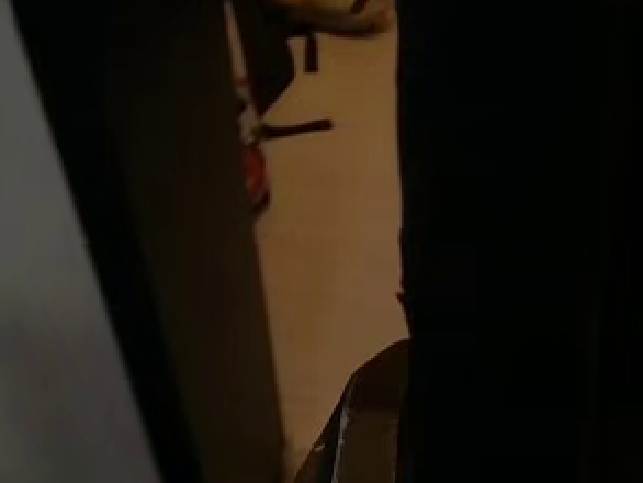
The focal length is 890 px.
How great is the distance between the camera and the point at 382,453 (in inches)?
3.01

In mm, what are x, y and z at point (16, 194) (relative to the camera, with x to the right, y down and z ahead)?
(-174, -28, 532)

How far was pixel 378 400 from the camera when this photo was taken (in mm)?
80

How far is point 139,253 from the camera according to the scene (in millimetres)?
512

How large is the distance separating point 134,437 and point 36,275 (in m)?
0.156

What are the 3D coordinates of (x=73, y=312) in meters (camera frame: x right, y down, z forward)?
(-0.156, 0.044, 0.589)

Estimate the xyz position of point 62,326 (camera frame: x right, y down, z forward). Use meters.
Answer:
(-0.166, 0.053, 0.601)

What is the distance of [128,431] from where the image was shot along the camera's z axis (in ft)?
2.163

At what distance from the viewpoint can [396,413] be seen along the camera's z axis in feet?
0.260

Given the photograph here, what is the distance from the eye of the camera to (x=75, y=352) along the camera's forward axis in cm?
61.8

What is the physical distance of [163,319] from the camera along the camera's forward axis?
1.811 feet

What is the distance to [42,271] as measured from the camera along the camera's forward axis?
0.570 m

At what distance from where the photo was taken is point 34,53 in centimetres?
44.4
